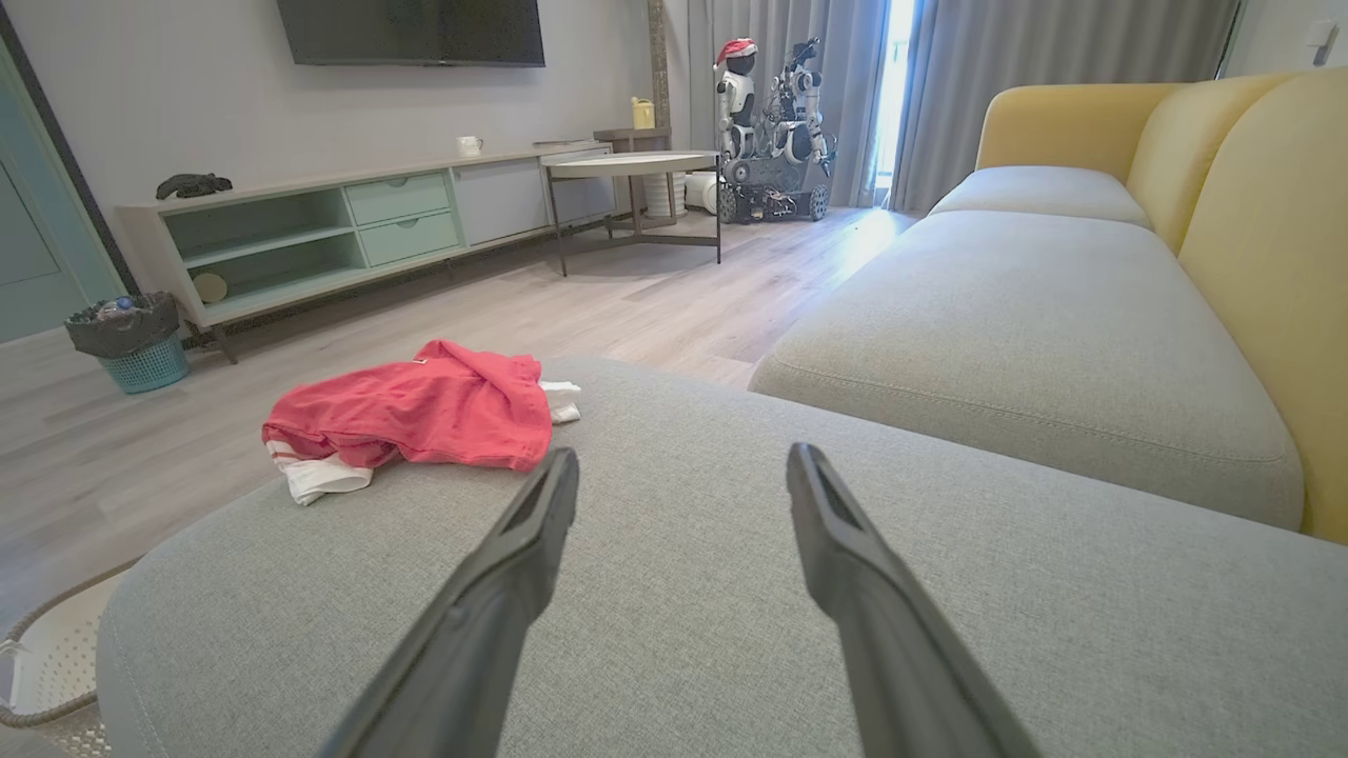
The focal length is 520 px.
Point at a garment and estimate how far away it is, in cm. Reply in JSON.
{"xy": [421, 405], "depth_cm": 43.2}
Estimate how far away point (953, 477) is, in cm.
37.4
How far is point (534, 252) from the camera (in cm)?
283.4
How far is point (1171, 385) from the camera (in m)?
0.519
